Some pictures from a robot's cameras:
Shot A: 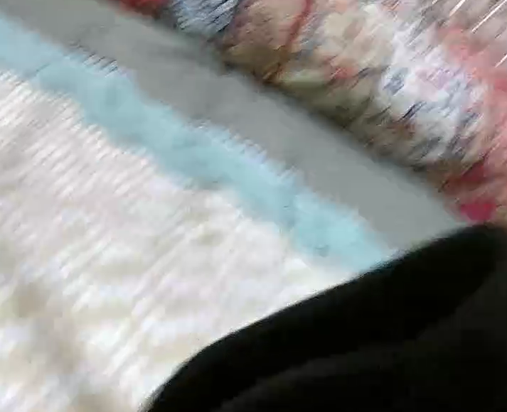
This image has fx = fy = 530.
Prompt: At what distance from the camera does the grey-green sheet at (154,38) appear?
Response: 53.4 centimeters

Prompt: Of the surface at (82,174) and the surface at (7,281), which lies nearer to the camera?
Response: the surface at (7,281)

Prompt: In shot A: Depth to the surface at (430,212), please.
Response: 63.7 centimeters

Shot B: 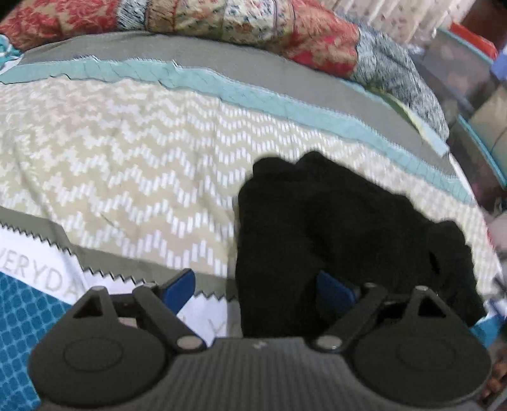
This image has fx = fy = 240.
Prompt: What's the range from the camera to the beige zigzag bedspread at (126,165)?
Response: 20.9 centimeters

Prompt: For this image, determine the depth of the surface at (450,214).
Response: 40.2 centimeters

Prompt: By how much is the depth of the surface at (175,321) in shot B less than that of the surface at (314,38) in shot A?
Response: 52.2 centimeters

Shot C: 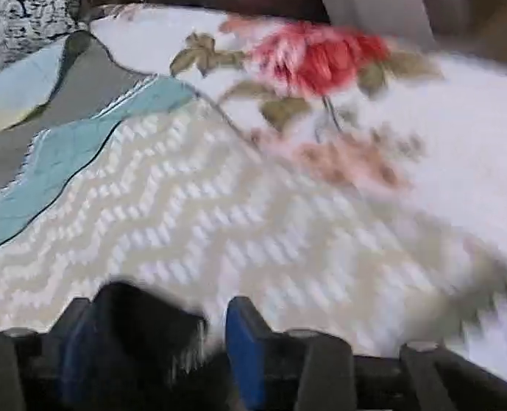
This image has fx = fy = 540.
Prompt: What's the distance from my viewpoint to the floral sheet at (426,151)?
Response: 25.0 centimeters

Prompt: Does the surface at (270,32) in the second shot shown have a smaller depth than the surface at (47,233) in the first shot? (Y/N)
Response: N

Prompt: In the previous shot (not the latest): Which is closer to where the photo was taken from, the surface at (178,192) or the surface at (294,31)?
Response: the surface at (178,192)

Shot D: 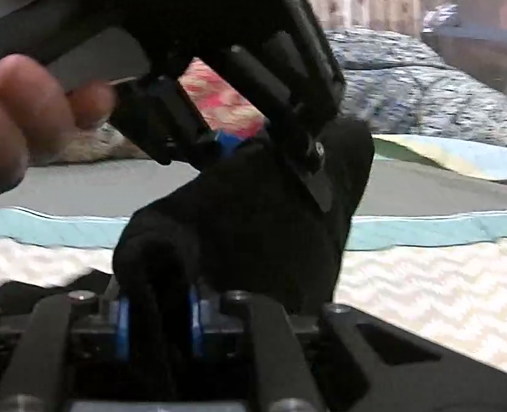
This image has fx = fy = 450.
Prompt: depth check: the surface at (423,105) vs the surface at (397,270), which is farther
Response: the surface at (423,105)

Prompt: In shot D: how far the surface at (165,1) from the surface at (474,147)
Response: 71.6 centimeters

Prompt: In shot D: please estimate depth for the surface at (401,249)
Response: 48.1 centimeters

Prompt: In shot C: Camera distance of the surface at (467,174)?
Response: 22.7 centimeters

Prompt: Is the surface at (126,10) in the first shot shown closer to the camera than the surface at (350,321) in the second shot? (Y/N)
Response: N

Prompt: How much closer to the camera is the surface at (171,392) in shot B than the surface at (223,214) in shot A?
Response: 33.0 centimeters

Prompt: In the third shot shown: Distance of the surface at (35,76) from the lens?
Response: 55.5 centimeters

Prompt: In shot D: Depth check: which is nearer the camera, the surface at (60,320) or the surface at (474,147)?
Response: the surface at (60,320)

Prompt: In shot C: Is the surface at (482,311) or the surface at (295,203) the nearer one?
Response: the surface at (482,311)

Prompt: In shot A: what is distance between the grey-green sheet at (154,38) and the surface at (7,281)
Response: 38.1 centimeters

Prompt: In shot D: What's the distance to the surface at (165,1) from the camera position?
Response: 13.8 centimeters

